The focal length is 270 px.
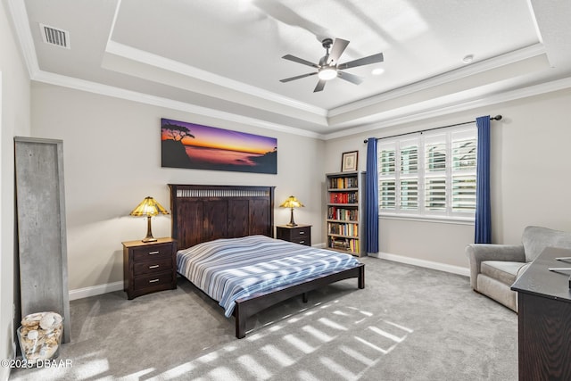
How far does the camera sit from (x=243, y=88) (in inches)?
169

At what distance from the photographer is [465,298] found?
11.1 ft

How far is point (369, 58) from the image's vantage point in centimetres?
269

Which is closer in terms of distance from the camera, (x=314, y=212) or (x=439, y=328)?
(x=439, y=328)

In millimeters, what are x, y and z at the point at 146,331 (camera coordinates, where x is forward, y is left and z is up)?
(2592, 1315, -1336)

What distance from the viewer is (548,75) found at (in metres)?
3.35

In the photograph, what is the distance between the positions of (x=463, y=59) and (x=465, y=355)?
334 cm

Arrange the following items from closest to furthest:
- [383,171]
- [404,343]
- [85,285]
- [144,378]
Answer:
[144,378] < [404,343] < [85,285] < [383,171]

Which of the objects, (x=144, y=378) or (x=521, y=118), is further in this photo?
(x=521, y=118)

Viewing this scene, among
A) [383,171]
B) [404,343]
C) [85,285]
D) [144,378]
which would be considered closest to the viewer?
[144,378]

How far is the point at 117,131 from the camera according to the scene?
374 cm

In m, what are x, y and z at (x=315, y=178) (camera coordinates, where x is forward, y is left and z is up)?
(6.36, -0.69, 0.27)

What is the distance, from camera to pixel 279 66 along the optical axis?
3.65 metres

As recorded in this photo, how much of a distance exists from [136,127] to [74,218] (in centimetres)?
143

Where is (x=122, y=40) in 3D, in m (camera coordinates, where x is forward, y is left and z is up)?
(3.04, 1.81, 1.67)

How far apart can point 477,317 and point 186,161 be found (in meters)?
4.25

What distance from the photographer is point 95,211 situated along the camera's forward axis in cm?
355

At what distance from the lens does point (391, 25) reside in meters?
2.79

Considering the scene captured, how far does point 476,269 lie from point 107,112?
17.3 feet

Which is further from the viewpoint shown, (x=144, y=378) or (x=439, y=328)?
(x=439, y=328)

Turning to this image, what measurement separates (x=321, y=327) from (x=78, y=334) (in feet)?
7.44

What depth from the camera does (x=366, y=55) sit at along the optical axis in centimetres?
338

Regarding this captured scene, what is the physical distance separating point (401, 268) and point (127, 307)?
13.6 feet
